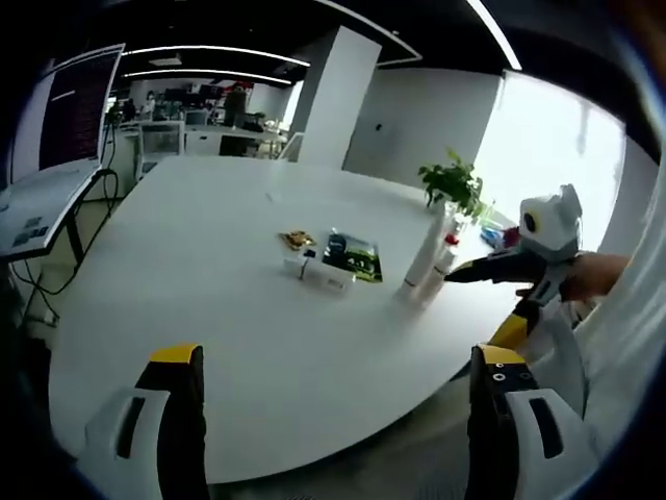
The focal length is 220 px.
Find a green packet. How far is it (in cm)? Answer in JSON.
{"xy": [352, 256], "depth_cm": 45.6}
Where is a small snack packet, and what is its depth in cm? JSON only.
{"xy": [296, 240], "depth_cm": 45.0}
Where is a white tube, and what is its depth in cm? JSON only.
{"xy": [424, 254], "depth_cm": 34.3}
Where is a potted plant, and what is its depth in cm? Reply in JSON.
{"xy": [454, 181], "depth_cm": 95.5}
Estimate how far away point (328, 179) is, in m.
1.02
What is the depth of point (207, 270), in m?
0.30
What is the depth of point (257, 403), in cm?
16.8
